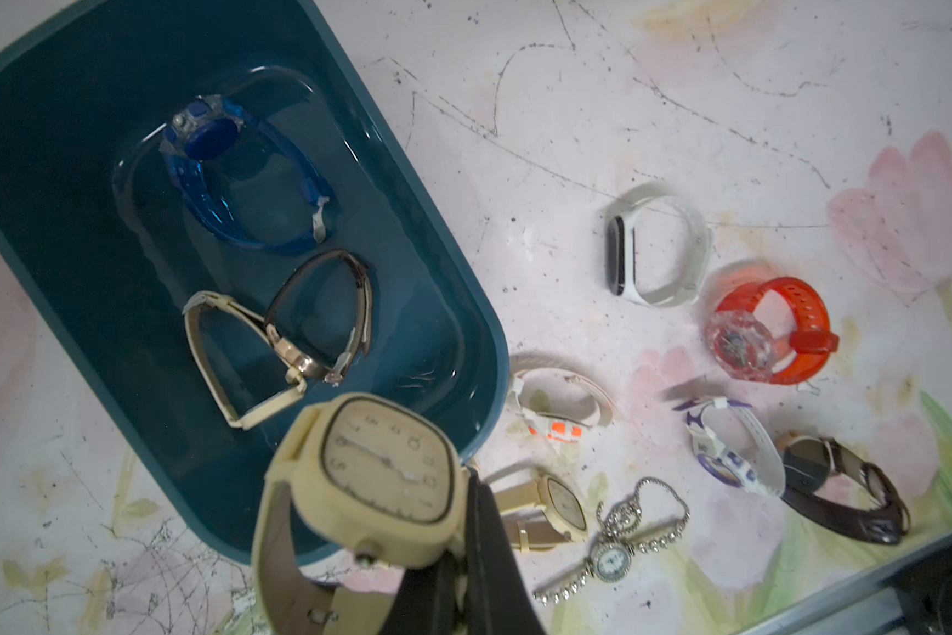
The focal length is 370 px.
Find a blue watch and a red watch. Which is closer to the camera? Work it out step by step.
Blue watch: at (201, 131), depth ≈ 18.7 cm
Red watch: at (738, 340), depth ≈ 22.4 cm
Depths: 18.7 < 22.4
Closer: blue watch
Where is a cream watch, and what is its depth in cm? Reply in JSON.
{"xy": [369, 472], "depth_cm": 6.9}
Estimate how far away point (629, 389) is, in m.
0.246
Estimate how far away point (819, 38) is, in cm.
24.3
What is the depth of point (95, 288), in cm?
17.6
